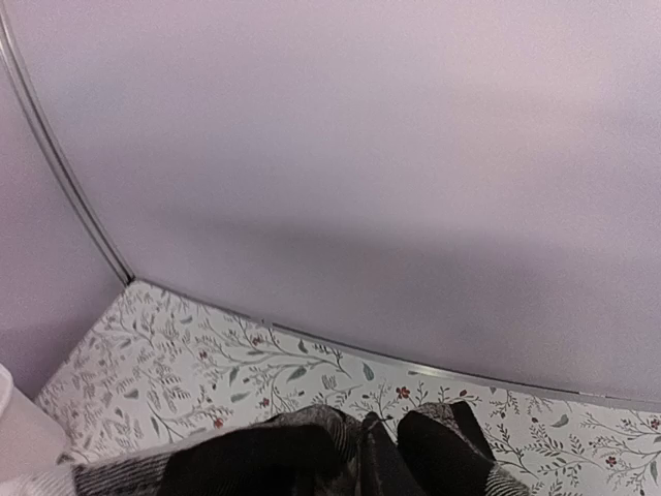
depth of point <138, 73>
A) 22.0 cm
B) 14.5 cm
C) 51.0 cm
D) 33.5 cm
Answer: D
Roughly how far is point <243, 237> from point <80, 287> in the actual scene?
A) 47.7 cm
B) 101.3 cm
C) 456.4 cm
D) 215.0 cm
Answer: A
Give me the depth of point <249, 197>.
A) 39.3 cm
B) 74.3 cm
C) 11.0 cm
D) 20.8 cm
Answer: A
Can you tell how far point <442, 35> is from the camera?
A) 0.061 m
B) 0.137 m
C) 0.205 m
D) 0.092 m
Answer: C
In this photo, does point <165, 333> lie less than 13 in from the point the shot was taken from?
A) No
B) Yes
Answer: A
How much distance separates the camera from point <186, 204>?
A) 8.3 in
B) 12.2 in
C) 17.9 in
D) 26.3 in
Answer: C
